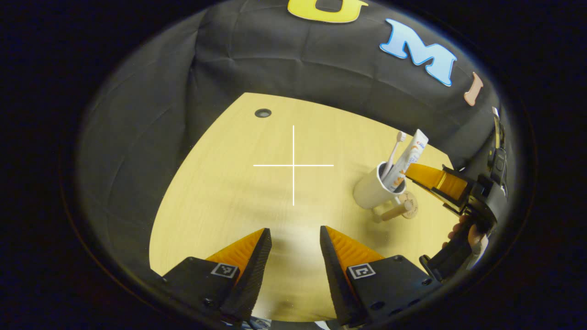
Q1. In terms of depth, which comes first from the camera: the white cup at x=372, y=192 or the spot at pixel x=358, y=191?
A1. It looks like the white cup at x=372, y=192 is nearer.

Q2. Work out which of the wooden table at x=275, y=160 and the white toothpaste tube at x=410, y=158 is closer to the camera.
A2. The white toothpaste tube is the nearer one.

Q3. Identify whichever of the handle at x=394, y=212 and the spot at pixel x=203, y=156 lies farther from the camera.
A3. That's the spot at pixel x=203, y=156.

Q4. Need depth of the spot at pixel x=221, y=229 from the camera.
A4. Its depth is about 25cm.

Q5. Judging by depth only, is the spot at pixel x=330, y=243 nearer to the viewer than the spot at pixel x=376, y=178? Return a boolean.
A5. True

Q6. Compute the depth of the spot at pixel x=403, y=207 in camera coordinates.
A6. Its depth is about 23cm.

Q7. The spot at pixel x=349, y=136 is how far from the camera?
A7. It's 48cm away.

